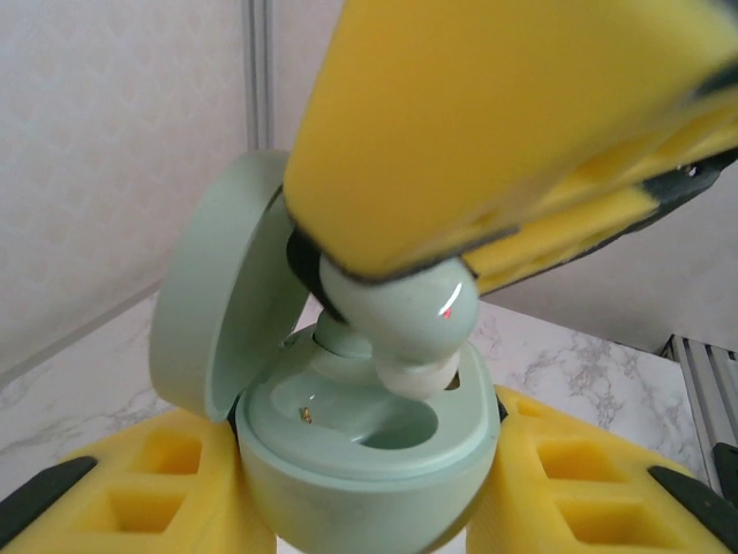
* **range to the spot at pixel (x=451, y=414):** 0.065 m.
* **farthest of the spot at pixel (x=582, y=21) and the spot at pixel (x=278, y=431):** The spot at pixel (x=278, y=431).
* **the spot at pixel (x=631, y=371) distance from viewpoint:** 0.598 m.
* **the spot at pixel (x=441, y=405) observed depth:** 0.067 m.
